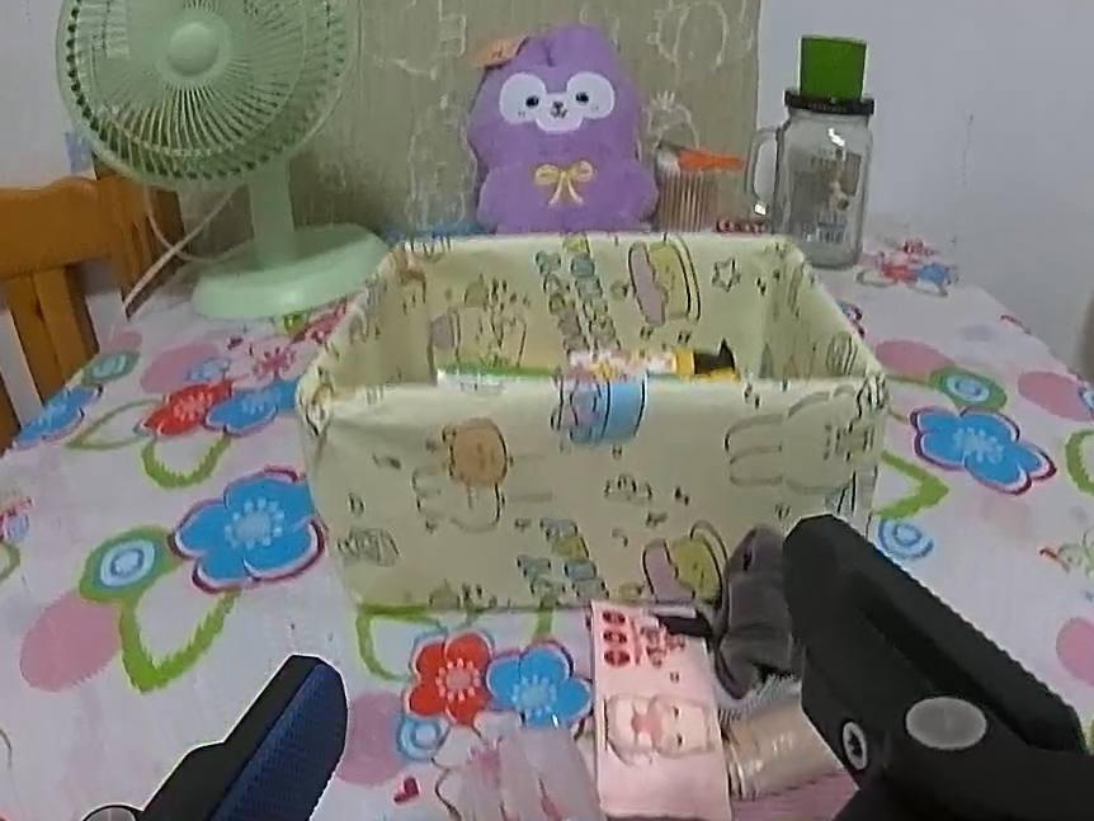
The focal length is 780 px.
Question: If someone looked at this image through the back of the sheet, on which side of the green fan would they see the purple plush toy, left or right?
Answer: left

Question: Suppose the picture is mirrored left-to-right. Is the green fan then to the right or left of the pink tissue pack?
Answer: right

Question: At the same range, which of the pink tissue pack or the yellow cartoon-print fabric box at (555,486) would return more points to a depth camera?
Answer: the yellow cartoon-print fabric box

Question: With fake shallow focus locked on the nearest part of the scene, which of the green fan or the purple plush toy would look softer?
Answer: the purple plush toy

Question: If a slot were just wide enough for the pink tissue pack to pass through, could the yellow cartoon-print fabric box at (555,486) pass through it too?
Answer: no

Question: To make 'the purple plush toy is ___ the camera than the green fan' false, which would you put in the blank, closer to or farther from?
Answer: closer to

